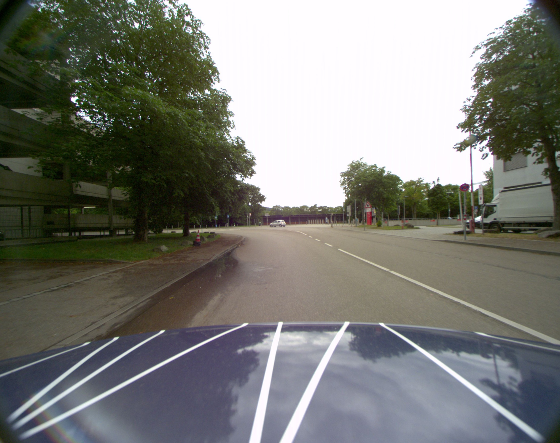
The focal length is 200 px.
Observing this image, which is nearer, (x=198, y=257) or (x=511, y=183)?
(x=198, y=257)

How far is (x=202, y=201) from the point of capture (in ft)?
48.8

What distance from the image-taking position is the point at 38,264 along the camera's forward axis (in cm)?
725

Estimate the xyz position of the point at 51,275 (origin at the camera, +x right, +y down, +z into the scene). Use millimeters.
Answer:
(-7081, 1590, 6066)

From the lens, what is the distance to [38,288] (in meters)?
5.01

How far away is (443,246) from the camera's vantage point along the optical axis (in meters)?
9.96

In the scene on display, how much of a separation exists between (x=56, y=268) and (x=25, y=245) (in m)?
4.94

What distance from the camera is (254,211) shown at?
6896 centimetres

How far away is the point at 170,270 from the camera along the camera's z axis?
708 centimetres

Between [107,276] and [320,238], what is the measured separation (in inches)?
544

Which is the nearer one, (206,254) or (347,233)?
(206,254)

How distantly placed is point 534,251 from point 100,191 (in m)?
29.6

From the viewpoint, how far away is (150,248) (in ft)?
35.7

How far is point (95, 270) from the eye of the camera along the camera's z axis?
6.73 metres

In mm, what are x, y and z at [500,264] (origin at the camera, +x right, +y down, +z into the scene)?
(6875, 1283, 6161)

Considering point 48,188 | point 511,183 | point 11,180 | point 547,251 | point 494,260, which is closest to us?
point 494,260

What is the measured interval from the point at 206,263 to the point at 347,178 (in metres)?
28.6

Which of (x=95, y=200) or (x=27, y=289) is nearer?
(x=27, y=289)

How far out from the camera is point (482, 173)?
43.7 meters

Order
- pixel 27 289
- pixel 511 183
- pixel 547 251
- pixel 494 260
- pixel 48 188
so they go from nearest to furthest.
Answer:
pixel 27 289
pixel 494 260
pixel 547 251
pixel 48 188
pixel 511 183

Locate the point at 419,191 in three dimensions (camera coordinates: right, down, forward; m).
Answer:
(32.64, -7.43, 46.26)

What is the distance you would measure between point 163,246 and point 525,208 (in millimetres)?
25047

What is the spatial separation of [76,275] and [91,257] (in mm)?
2250
